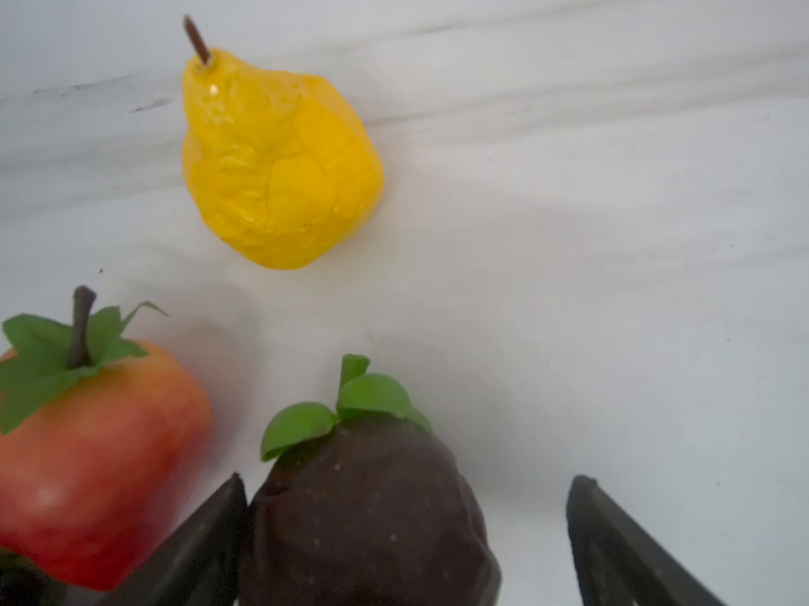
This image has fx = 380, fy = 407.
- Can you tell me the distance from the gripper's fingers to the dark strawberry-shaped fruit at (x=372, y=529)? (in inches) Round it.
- Approx. 1 in
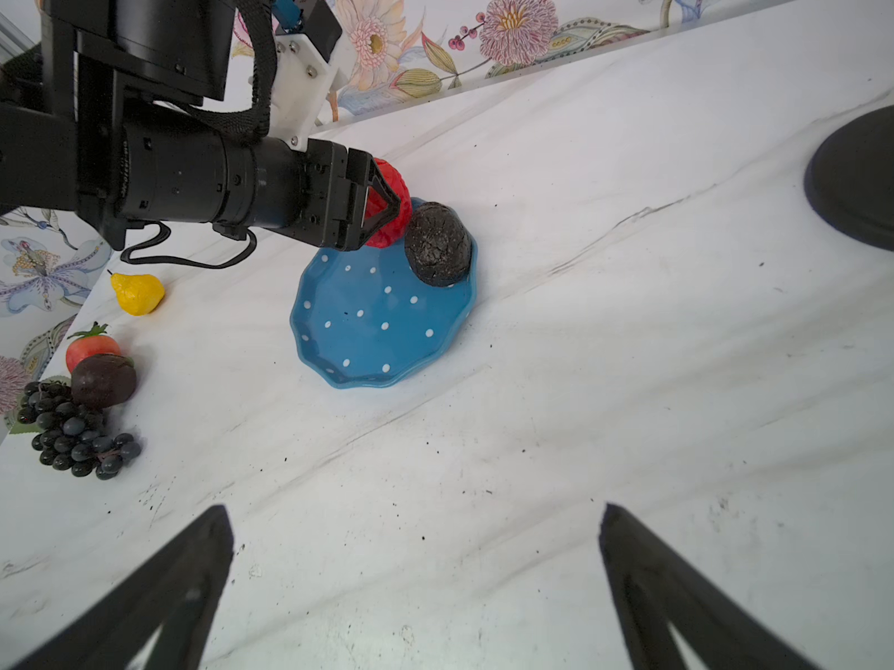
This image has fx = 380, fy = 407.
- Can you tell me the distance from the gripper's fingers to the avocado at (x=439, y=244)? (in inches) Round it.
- Approx. 9 in
